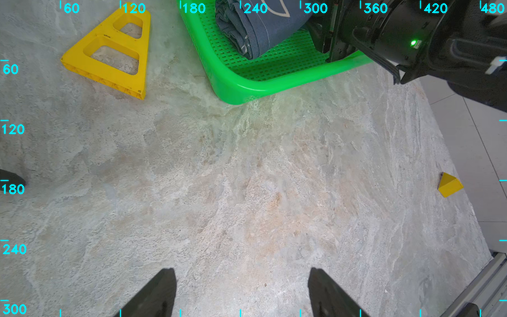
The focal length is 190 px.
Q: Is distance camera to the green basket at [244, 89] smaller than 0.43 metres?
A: yep
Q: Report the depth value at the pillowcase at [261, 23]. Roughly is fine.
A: about 0.26 metres
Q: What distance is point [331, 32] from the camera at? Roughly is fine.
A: about 0.27 metres
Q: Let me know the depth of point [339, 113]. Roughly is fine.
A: about 0.39 metres
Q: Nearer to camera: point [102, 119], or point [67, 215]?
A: point [67, 215]
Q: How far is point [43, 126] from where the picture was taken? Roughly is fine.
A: about 0.20 metres
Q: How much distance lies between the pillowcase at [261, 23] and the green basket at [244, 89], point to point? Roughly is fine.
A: about 0.10 metres
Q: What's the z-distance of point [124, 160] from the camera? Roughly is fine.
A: about 0.23 metres
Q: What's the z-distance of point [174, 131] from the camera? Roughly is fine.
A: about 0.26 metres
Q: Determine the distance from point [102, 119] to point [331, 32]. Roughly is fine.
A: about 0.33 metres
